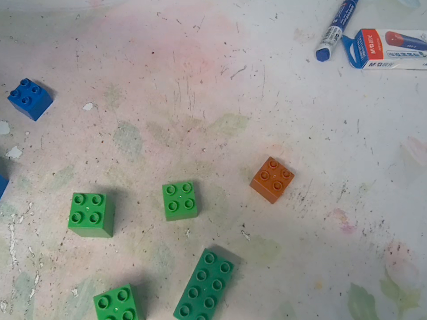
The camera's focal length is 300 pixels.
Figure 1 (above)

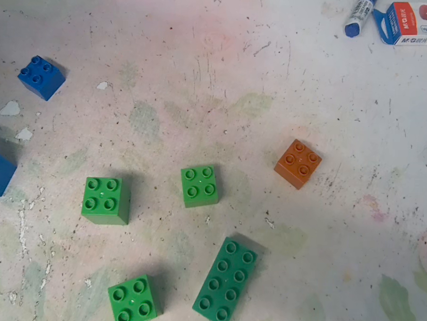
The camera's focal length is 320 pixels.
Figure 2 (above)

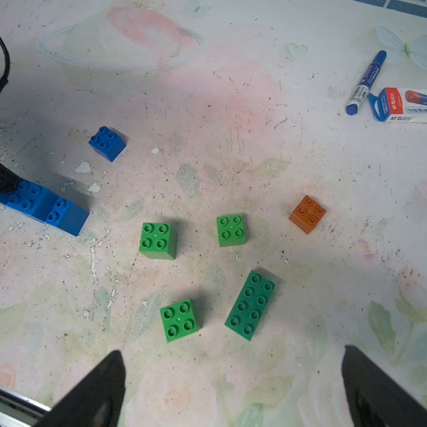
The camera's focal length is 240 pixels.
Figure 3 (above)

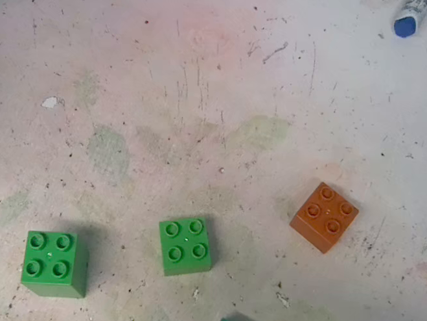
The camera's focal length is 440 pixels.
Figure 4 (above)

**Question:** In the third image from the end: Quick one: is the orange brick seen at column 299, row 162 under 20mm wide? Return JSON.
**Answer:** {"result": false}

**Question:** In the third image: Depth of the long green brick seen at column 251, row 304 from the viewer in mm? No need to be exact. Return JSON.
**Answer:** {"result_mm": 262}

